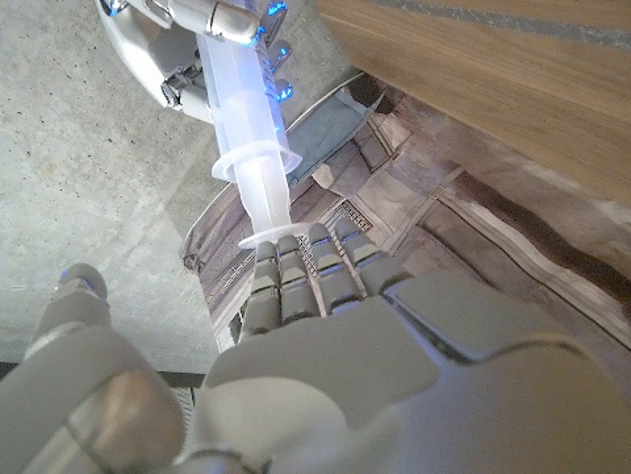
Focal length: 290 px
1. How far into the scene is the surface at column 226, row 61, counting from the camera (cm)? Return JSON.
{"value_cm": 18.0}
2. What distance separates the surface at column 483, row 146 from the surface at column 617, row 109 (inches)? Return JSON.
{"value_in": 10.0}
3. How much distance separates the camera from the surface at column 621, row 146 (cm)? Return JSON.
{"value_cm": 37.9}
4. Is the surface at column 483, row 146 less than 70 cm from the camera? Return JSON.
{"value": true}
